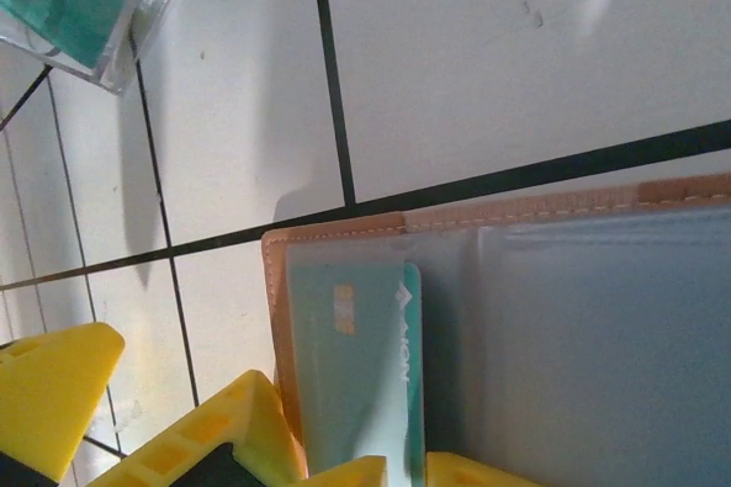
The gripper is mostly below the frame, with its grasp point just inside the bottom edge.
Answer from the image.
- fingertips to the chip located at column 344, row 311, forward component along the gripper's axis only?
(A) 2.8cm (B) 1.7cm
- (A) 2.8cm
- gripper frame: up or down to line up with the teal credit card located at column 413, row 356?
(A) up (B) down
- (A) up
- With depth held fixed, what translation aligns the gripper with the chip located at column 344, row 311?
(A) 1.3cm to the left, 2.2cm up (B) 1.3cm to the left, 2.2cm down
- (A) 1.3cm to the left, 2.2cm up
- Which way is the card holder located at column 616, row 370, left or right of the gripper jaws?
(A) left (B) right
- (B) right
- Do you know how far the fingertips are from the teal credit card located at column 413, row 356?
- 2.3cm
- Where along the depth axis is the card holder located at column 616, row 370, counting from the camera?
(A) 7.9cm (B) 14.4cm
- (A) 7.9cm
